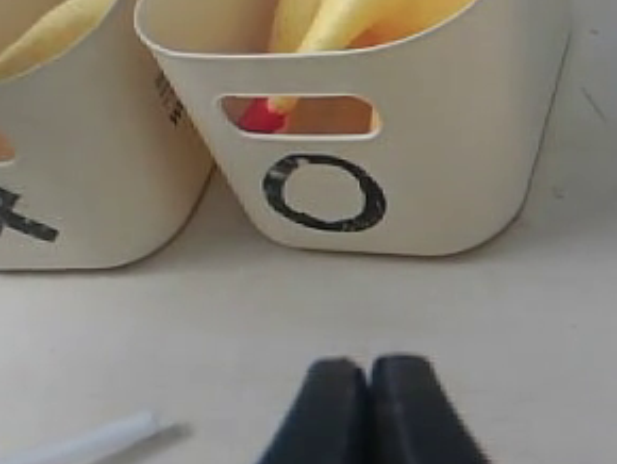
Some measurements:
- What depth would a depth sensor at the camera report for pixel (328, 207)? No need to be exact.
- It's roughly 51 cm from the lens.
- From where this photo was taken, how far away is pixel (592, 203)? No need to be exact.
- 53 cm or so.
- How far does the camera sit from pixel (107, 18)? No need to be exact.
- Roughly 50 cm.
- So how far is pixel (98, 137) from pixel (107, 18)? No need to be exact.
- Somewhere around 6 cm.
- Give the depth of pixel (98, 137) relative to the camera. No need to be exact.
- I'd say 53 cm.
